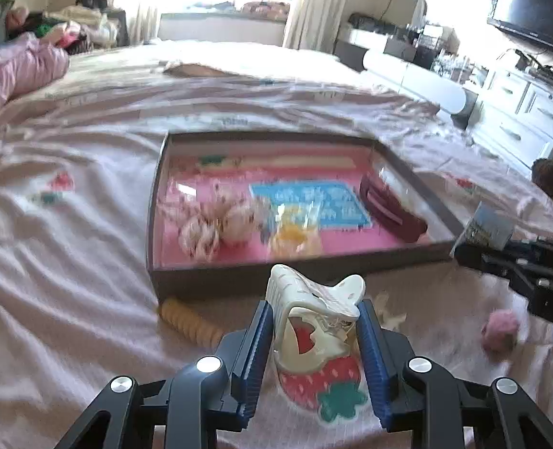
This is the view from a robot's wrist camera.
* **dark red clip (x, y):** (393, 206)
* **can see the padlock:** No
